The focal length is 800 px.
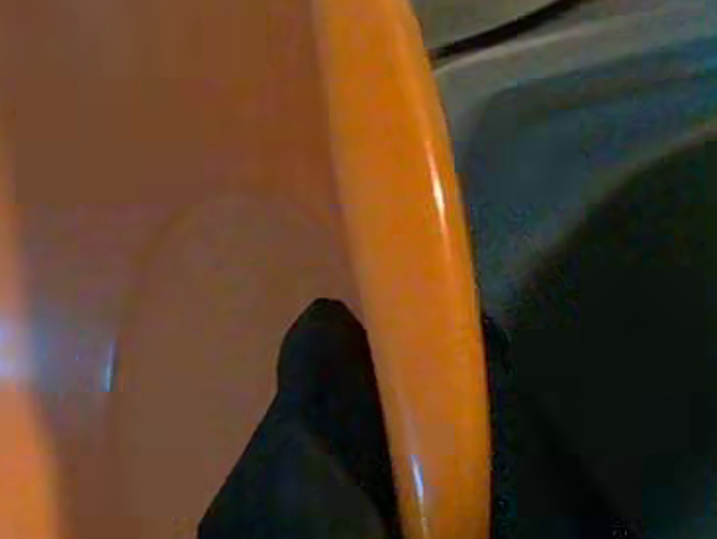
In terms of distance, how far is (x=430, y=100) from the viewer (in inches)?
2.71

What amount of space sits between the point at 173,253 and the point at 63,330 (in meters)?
0.04

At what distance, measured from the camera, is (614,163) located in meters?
0.28

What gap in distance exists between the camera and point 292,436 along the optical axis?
0.07 metres

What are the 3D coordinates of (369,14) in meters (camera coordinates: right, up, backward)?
(0.001, 0.023, -0.071)

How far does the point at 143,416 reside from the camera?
0.17 m

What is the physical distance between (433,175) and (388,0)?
1.7cm

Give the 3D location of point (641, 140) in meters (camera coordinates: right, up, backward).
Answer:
(0.098, 0.045, -0.277)

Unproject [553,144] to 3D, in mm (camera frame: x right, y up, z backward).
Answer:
(73, 47, -299)

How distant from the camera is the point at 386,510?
0.06 meters

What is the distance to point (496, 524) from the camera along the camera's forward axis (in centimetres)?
5.9

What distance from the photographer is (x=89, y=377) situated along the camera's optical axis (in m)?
0.18

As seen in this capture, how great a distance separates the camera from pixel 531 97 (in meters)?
0.33

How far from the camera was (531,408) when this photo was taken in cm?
6.7

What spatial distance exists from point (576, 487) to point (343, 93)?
38 mm

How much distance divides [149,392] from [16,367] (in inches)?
1.58

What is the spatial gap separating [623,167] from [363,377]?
0.733 feet

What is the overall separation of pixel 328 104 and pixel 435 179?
0.01 meters
